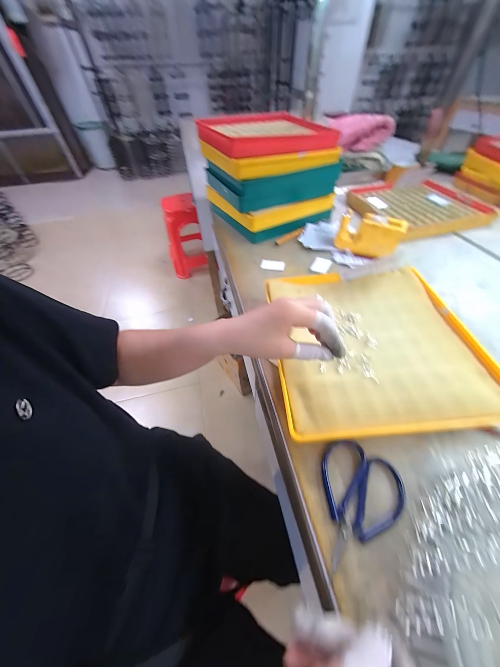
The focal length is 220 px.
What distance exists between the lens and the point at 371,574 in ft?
0.656

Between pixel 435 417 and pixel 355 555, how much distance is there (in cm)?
16.5

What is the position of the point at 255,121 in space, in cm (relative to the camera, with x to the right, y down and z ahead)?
(1.7, -61.0, 64.2)

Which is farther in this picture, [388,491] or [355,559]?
[388,491]

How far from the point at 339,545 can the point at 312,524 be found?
2.6cm

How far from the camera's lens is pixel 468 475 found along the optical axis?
0.768 ft

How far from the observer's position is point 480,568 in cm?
19.7

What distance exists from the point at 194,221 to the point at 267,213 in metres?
1.169

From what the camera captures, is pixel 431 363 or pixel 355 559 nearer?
pixel 355 559

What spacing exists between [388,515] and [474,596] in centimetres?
7.0

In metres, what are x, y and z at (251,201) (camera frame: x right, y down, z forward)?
(0.004, -0.305, 0.514)

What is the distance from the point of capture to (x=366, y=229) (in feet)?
1.578

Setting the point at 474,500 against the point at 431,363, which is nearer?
the point at 474,500

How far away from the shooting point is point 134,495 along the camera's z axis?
0.240 m

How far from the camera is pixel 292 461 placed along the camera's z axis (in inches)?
10.11

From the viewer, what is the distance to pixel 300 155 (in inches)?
19.43

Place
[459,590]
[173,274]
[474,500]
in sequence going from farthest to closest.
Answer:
[173,274], [474,500], [459,590]

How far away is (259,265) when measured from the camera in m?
0.508

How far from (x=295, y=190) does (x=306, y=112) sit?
0.381 m

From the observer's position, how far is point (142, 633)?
236mm

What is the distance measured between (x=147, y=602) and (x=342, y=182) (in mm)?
1161

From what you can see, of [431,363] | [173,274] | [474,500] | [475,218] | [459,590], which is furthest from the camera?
[173,274]

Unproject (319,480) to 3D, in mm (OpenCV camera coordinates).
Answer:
(77, 161, 245)
